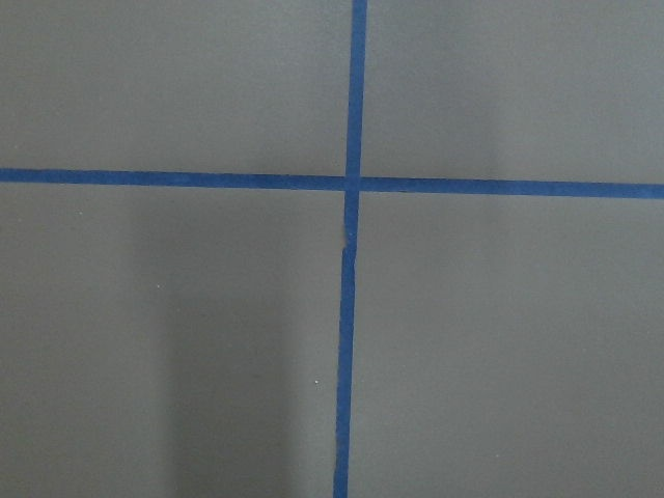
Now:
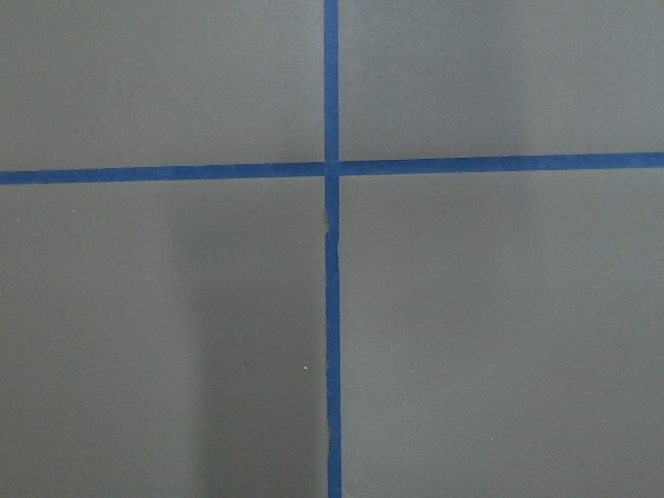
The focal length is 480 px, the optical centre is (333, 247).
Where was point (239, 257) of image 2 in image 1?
[253, 268]
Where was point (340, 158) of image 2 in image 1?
[361, 174]
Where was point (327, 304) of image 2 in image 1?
[341, 319]
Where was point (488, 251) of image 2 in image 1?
[501, 273]
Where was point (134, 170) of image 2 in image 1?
[147, 174]
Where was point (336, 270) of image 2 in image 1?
[352, 285]
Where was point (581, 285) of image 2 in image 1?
[588, 310]
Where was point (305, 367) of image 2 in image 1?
[316, 381]
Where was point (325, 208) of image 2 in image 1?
[343, 222]
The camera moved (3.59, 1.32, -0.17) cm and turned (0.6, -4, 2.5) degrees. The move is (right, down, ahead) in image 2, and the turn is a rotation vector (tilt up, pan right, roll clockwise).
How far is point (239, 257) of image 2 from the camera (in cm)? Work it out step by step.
In image 1: (253, 268)
Lens distortion: small
Corrected for the turn = (253, 268) rotated by (-0.6, 4, -2.5) degrees = (288, 276)
Parallax in x = 288 - 239 = 49 px
Pixels from centre = 288 - 333 = -45 px
Depth = (focal length * move right - pixels from centre * move ahead) / parallax = (480 * 3.59 - (-45) * (-0.17)) / 49 = (1723.2 - 7.65) / 49 = 1715.55 / 49 = 35.0 cm
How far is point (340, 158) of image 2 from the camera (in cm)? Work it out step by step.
In image 1: (361, 174)
Lens distortion: small
Corrected for the turn = (361, 174) rotated by (-0.6, 4, -2.5) degrees = (392, 177)
Parallax in x = 392 - 340 = 52 px
Pixels from centre = 392 - 333 = 59 px
Depth = (focal length * move right - pixels from centre * move ahead) / parallax = (480 * 3.59 - 59 * (-0.17)) / 52 = (1723.2 - (-10.03)) / 52 = 1733.23 / 52 = 33.3 cm
